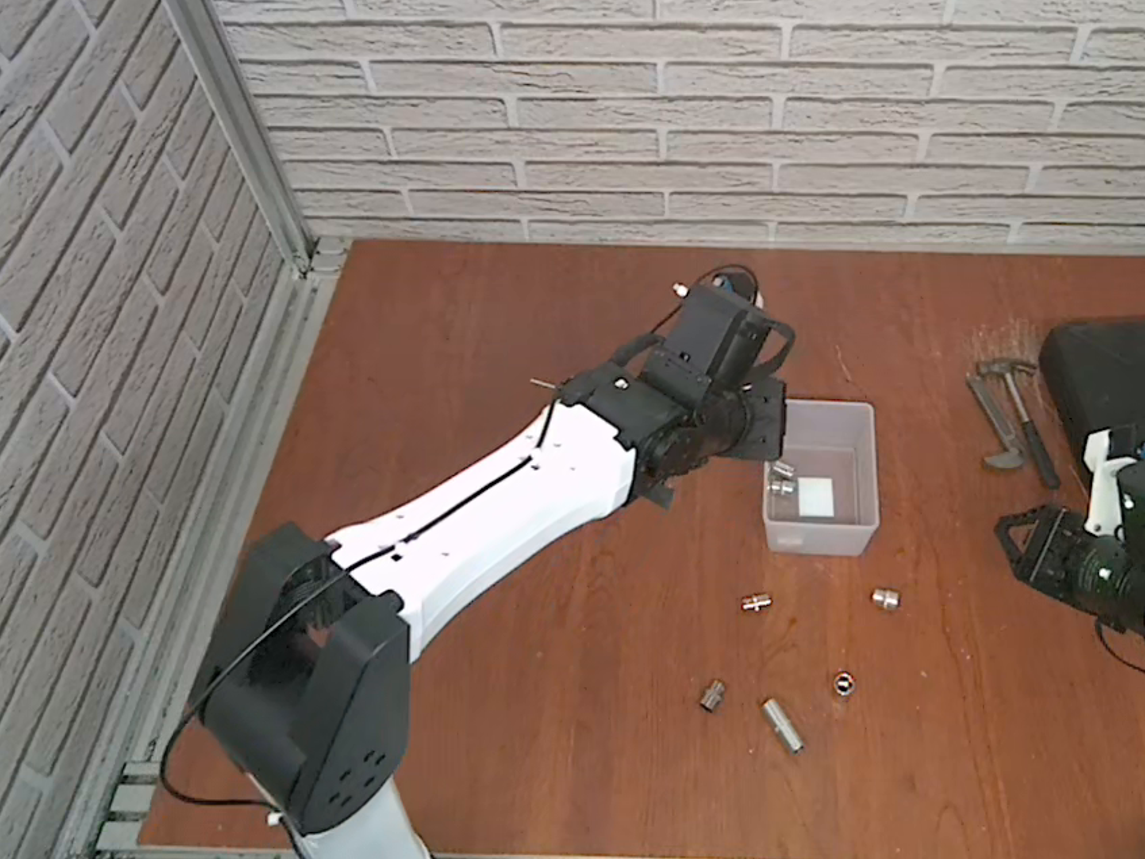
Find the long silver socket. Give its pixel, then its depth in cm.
(776, 716), 86.0 cm
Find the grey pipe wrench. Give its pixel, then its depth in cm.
(1006, 457), 103.9 cm
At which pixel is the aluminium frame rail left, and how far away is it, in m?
(315, 276), 1.232 m
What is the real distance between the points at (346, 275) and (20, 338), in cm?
46.2
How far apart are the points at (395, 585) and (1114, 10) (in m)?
0.912
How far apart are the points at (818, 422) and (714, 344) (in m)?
0.361
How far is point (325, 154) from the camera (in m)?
1.162
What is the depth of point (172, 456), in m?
0.996
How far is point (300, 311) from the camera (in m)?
1.193
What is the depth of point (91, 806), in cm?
86.6
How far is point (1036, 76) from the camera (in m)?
1.080
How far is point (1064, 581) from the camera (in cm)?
73.5
